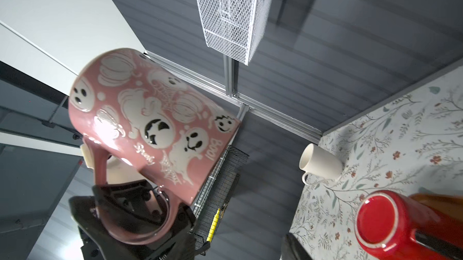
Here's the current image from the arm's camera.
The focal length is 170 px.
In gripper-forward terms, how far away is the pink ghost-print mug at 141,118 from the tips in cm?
around 6.2 cm
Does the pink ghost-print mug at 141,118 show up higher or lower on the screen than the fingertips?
higher
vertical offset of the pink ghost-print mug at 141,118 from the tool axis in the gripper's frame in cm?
4.5 cm up
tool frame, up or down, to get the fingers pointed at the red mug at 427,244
down
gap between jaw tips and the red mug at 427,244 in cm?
around 21.3 cm
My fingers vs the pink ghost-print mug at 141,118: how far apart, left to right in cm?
7.0 cm left
